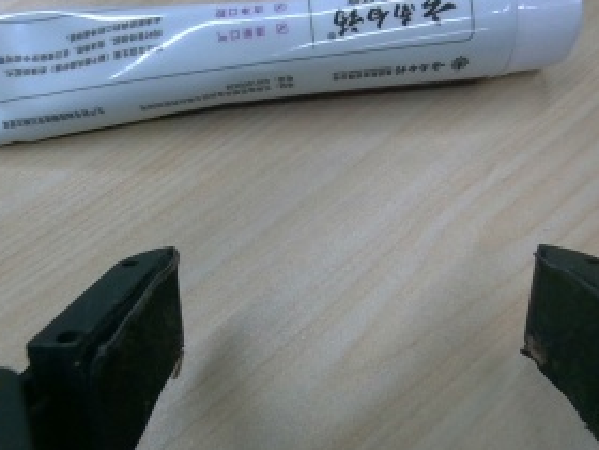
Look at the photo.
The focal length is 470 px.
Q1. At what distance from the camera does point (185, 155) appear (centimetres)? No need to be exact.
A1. Approx. 14 centimetres.

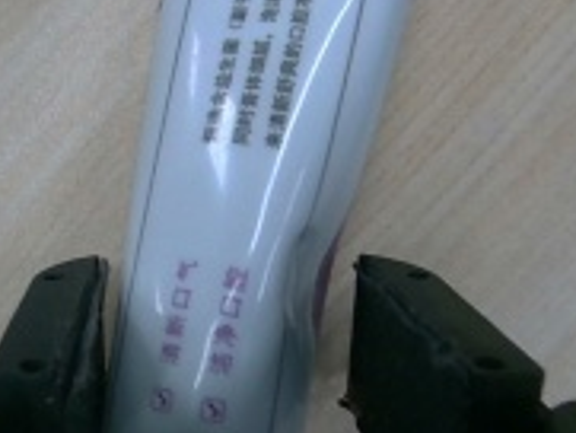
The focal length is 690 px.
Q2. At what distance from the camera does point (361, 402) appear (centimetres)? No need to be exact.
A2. Approx. 10 centimetres.

